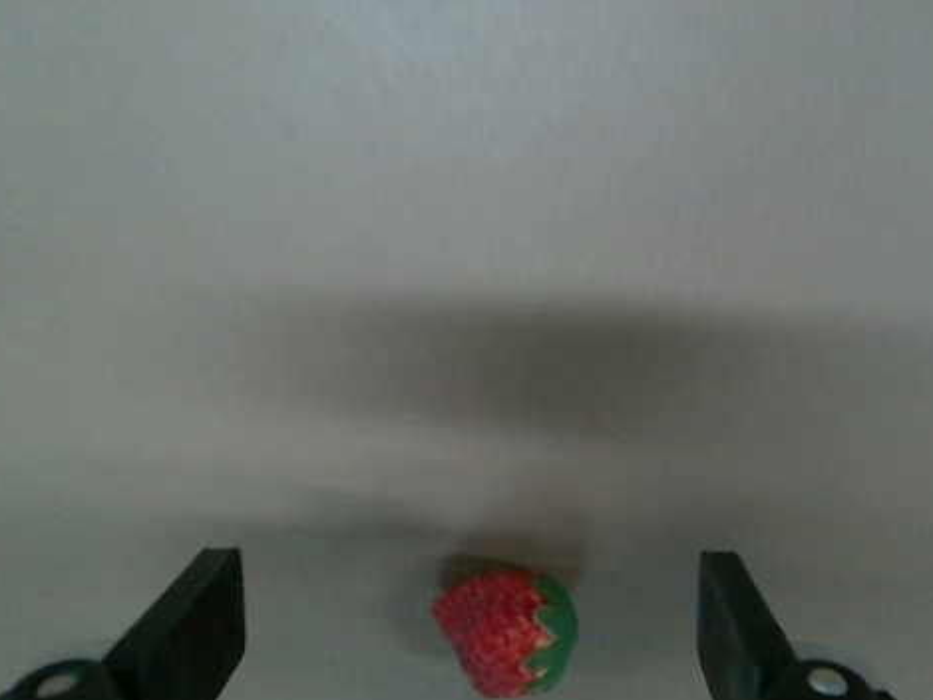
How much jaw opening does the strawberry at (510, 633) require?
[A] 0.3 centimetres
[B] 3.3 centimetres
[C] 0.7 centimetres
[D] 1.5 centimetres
[B] 3.3 centimetres
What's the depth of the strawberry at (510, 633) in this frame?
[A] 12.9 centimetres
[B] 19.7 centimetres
[B] 19.7 centimetres
